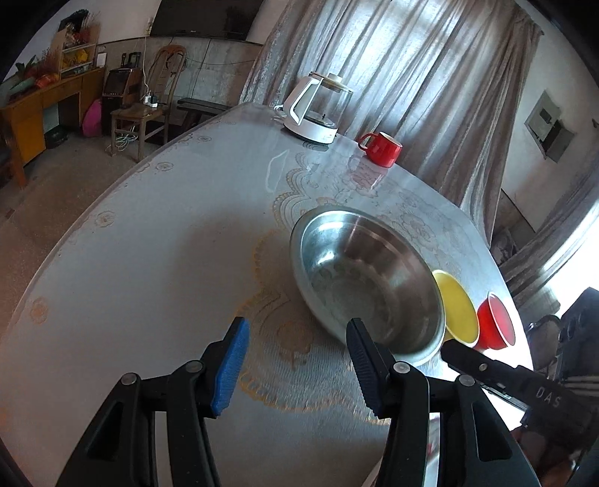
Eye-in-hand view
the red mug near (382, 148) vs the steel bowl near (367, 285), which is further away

The red mug

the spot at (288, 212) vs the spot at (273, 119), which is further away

The spot at (273, 119)

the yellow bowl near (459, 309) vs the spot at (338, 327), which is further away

The yellow bowl near (459, 309)

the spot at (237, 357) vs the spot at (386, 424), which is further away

The spot at (386, 424)

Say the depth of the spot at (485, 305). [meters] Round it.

About 0.28 m

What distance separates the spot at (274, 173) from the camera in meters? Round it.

About 0.34 m

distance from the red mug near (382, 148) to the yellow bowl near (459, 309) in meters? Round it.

About 0.48 m

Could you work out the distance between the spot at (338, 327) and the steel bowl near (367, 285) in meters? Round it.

About 0.12 m

